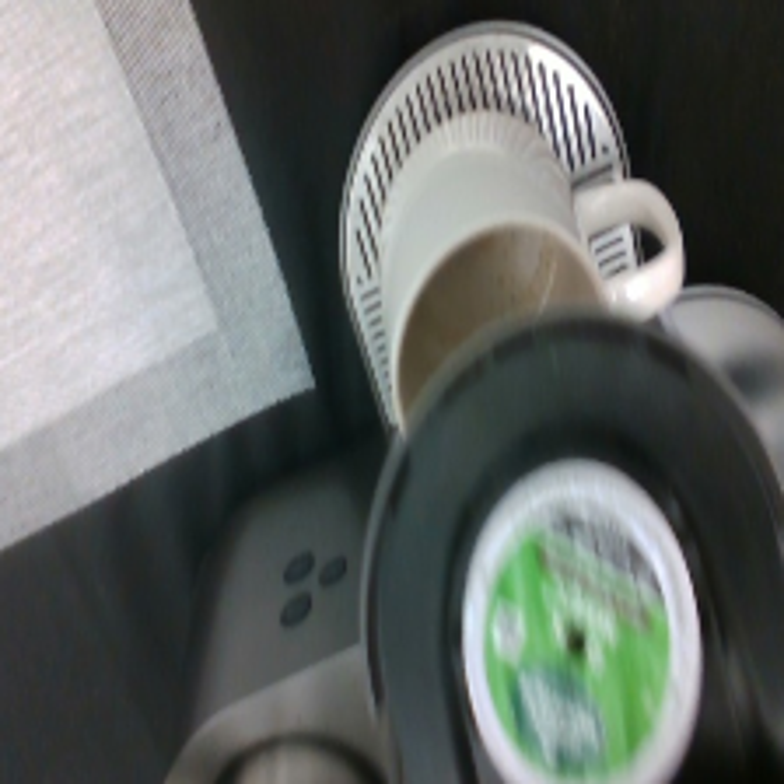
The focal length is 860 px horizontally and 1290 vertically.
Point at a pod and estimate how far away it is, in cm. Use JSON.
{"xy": [586, 621], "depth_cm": 18.5}
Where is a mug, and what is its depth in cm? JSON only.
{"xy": [505, 246], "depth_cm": 43.8}
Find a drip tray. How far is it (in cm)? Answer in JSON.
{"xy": [505, 78], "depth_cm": 41.3}
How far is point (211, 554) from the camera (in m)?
0.494
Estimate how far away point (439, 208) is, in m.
0.372
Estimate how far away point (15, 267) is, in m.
0.461
